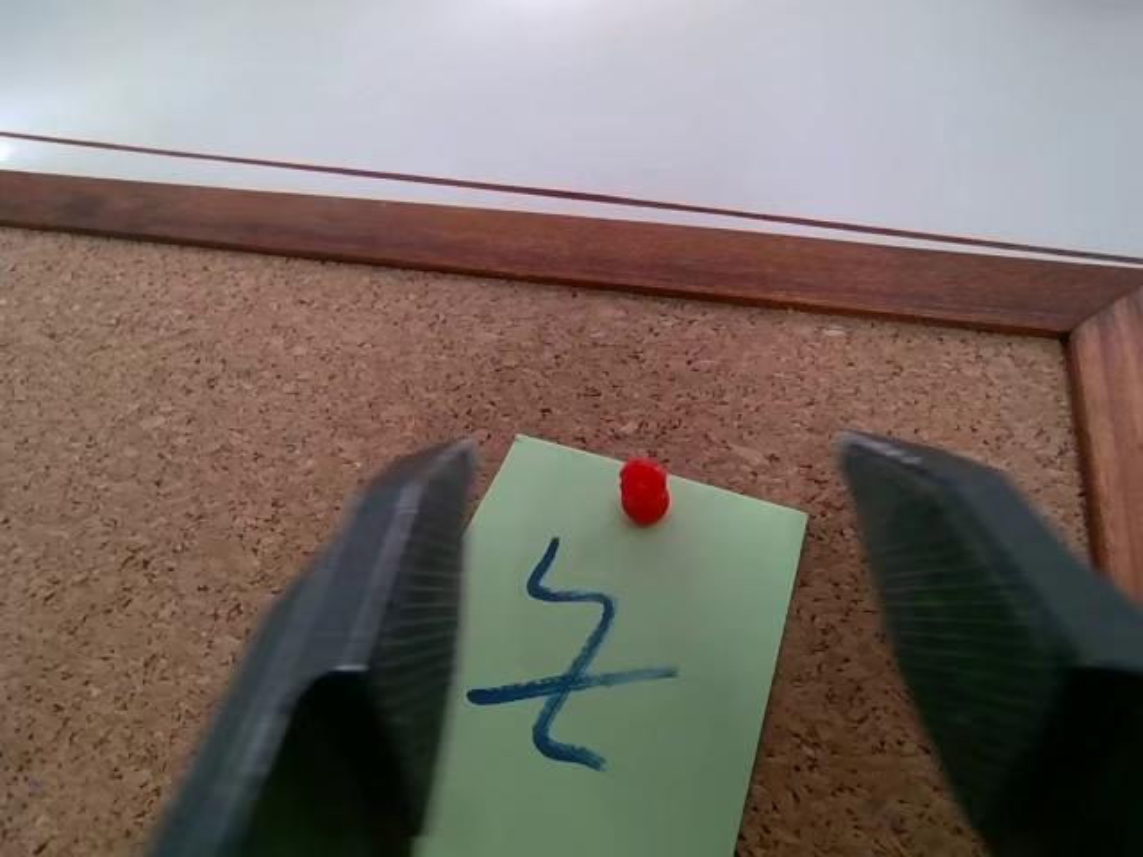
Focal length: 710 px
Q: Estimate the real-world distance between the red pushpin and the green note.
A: 0.03 m.
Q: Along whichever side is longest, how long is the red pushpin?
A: 0.01 m.
